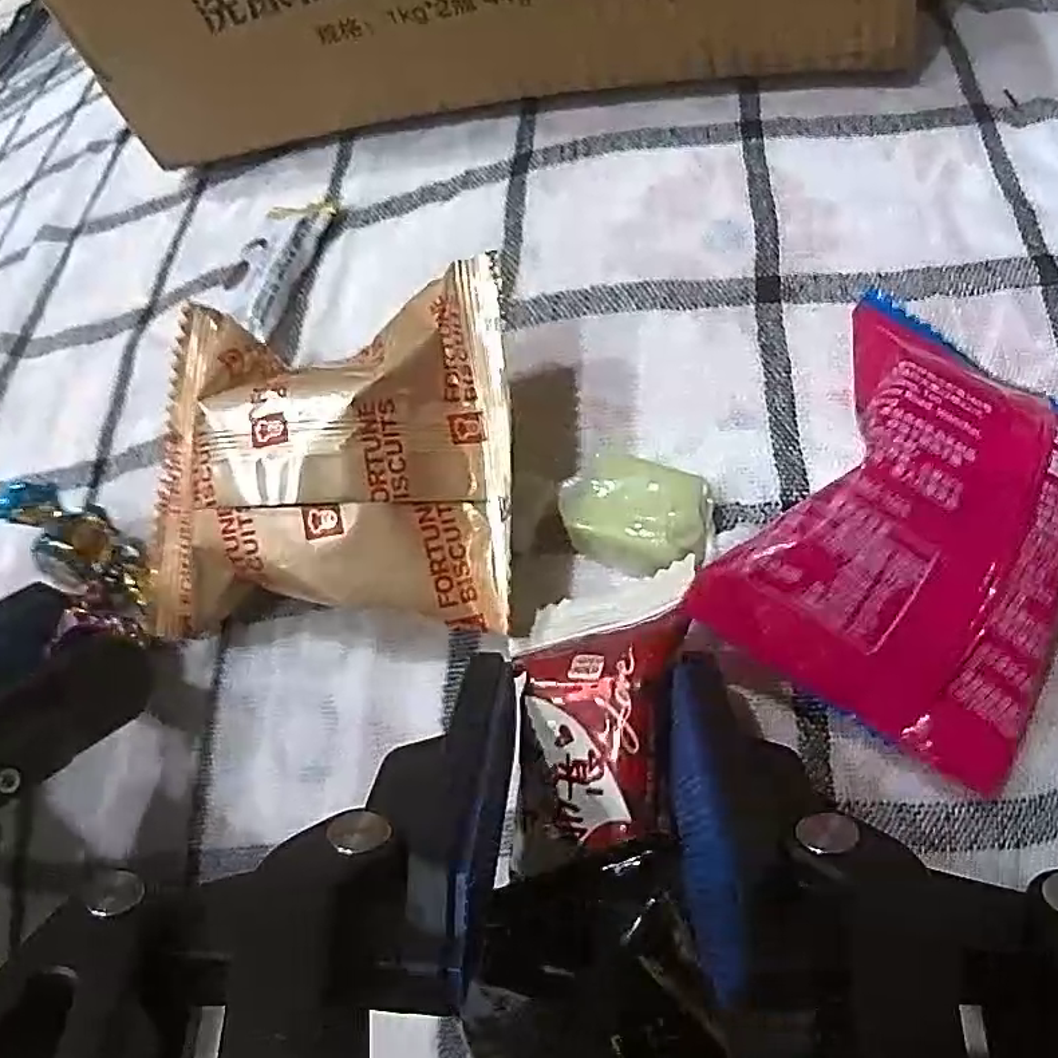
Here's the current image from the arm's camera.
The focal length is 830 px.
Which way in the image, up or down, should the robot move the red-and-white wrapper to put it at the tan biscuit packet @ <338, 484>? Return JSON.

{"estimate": "up"}

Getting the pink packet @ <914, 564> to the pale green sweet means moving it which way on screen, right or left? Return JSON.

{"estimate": "left"}

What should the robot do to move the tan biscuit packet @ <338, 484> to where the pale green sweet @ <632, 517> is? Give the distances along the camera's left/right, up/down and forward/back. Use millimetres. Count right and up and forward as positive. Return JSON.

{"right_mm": 48, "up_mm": -6, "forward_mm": 11}

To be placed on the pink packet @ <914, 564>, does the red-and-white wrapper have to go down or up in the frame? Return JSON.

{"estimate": "up"}

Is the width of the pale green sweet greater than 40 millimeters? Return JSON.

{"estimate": false}

